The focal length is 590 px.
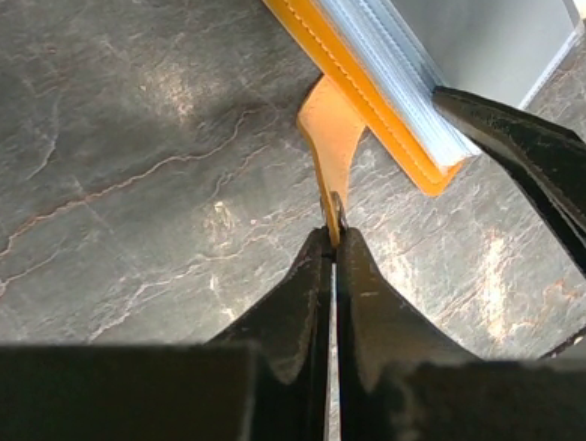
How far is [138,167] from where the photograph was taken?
148 millimetres

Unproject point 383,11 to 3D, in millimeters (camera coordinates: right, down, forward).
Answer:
(24, -55, 151)

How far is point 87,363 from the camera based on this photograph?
3.5 centimetres

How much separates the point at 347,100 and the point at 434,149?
0.034 meters

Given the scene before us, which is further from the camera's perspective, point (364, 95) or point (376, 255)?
point (376, 255)

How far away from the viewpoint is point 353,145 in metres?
0.171

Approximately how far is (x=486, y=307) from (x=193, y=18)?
171 millimetres

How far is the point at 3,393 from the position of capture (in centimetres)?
3.4

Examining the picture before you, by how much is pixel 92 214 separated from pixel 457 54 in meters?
0.109

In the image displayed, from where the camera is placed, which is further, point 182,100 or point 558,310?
point 558,310

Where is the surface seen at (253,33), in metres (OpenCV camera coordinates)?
(-0.010, -0.048, 0.148)

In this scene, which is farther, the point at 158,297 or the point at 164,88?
the point at 158,297

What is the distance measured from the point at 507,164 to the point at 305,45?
0.064m

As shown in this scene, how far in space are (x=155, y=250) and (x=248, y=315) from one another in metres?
0.073

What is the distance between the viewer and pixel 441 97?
0.163m

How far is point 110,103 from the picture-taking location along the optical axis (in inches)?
5.43

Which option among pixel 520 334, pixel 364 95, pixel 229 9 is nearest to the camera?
pixel 229 9

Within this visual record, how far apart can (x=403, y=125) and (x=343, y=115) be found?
20mm

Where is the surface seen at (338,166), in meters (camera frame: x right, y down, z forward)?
(0.013, -0.016, 0.169)

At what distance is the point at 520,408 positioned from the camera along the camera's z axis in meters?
0.032

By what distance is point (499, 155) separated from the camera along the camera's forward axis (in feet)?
0.515

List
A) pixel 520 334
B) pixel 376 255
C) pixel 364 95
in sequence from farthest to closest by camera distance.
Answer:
pixel 520 334, pixel 376 255, pixel 364 95

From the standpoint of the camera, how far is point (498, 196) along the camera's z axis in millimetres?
222
